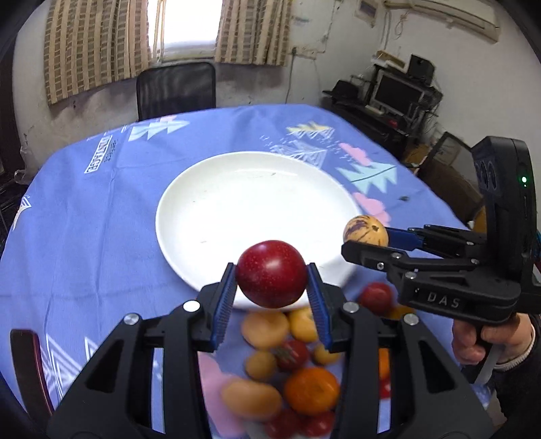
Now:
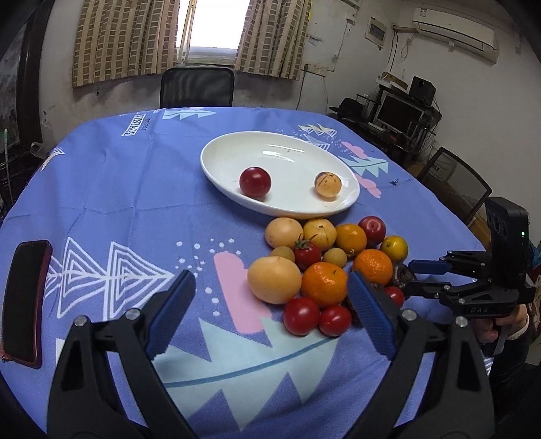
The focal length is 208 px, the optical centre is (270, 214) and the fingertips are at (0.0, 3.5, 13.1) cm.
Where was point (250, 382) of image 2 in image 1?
out of view
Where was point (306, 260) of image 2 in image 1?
[291, 366]
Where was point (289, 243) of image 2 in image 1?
[272, 347]
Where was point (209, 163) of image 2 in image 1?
[168, 217]
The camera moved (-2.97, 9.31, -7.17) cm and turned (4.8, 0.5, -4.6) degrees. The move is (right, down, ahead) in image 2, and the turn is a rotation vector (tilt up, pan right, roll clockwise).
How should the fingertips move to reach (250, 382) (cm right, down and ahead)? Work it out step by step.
Same point in image 1: out of view, so can't triangulate
Depth by eye ≈ 11.5 cm
Right of the camera ≈ -1.4 cm
Down from the camera ≈ 12.3 cm
From the fingertips = (right, down, depth) - fingertips = (-1.4, 12.3, 11.5) - (0.0, 3.5, 13.1) = (-1.4, 8.8, -1.6) cm
If I closed now, would that point be between the fingertips? no
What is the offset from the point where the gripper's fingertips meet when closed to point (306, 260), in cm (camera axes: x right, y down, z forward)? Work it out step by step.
Same point in image 1: (291, 366)
Lens distortion: too large to triangulate
Depth by eye ≈ 20.1 cm
Right of the camera = (x - centre x) × depth / focal length = (306 - 270) × 20.1 / 208 = 3.5 cm
Down from the camera = (y - centre y) × depth / focal length = (260 - 214) × 20.1 / 208 = 4.4 cm
From the fingertips = (right, down, depth) - fingertips = (3.5, 4.4, 20.1) - (0.0, 3.5, 13.1) = (3.5, 0.9, 7.0) cm
If I closed now, would that point be between the fingertips? no
